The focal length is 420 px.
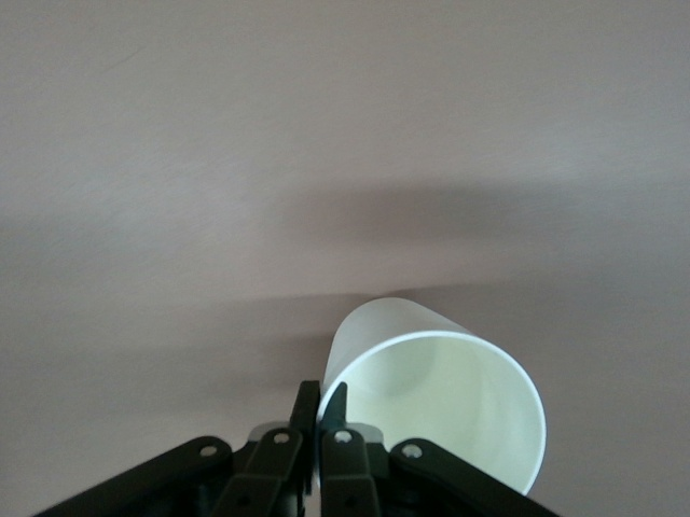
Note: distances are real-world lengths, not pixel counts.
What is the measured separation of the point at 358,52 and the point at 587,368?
21.2cm

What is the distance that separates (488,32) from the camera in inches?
8.18

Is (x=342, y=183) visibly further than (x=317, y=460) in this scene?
Yes

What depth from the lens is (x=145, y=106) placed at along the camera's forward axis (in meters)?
0.206

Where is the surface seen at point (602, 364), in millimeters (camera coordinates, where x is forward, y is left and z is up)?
(235, -144, -58)

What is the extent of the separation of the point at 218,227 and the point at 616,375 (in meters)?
0.236

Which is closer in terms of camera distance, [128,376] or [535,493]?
[128,376]

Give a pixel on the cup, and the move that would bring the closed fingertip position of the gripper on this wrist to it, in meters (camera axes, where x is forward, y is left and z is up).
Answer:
(431,400), offset (0.042, -0.052, -0.006)

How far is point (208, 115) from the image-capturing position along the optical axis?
0.681 ft

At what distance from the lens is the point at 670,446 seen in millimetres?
244

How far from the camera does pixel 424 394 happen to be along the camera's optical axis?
211 mm

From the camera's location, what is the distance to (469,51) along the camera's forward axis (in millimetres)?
209

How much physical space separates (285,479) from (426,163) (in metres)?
0.165

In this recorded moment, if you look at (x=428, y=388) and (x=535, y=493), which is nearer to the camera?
(x=428, y=388)

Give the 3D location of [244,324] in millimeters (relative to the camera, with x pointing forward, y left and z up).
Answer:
(223, 56, -33)

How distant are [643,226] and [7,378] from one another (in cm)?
35.2

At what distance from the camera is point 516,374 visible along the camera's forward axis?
0.143 metres

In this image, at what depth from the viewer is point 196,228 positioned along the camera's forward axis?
0.706 ft
